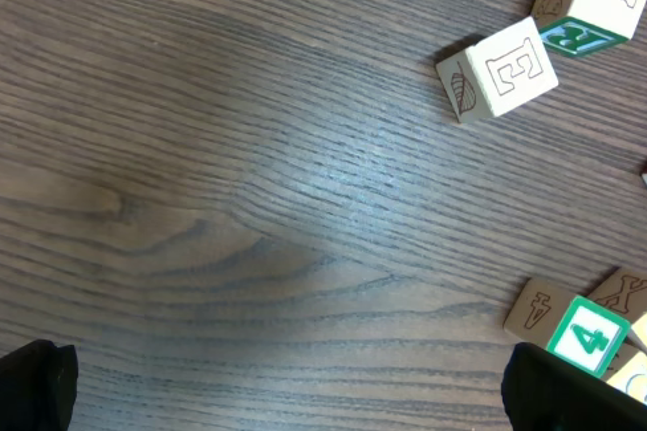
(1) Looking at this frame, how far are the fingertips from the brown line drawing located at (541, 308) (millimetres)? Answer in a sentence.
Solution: The gap between the jaw tips and the brown line drawing located at (541, 308) is about 160 mm.
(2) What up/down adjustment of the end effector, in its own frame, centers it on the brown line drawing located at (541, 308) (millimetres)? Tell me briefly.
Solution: It's 53 mm down in the gripper's frame.
